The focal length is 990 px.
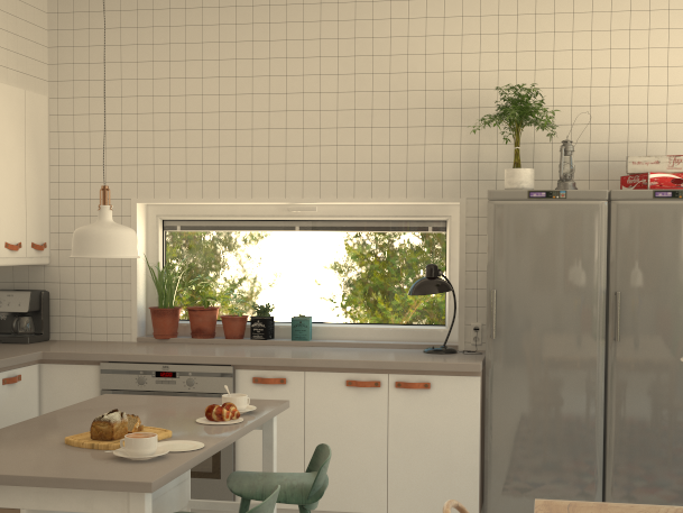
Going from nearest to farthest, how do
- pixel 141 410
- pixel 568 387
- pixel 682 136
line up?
1. pixel 141 410
2. pixel 568 387
3. pixel 682 136

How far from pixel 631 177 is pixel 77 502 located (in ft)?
10.5

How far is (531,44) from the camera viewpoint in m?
5.24

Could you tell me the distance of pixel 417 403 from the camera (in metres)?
4.81

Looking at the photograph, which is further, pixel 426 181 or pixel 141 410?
pixel 426 181

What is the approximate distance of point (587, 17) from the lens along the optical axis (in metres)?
5.18

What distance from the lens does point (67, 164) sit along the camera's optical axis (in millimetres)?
5772

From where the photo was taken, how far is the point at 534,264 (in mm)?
4727

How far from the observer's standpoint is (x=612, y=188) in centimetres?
516

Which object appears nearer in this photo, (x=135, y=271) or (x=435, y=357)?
(x=435, y=357)

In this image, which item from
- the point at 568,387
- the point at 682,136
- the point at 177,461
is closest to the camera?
the point at 177,461

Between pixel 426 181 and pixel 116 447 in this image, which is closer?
pixel 116 447

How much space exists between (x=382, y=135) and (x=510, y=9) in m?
0.94

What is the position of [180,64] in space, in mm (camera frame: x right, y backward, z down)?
(-901, -5630, -1069)

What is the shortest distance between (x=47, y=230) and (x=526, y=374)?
9.38ft

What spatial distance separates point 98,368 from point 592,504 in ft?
10.1

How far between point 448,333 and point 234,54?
6.36 feet

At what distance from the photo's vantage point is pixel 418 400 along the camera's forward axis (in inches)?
189

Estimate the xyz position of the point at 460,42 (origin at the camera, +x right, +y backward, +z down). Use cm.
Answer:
(63, -531, -114)

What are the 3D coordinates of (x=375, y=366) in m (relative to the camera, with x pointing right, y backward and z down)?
(0.16, -4.82, 0.54)

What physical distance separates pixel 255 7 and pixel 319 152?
87 cm

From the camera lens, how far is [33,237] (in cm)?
560

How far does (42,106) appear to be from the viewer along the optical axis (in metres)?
5.71
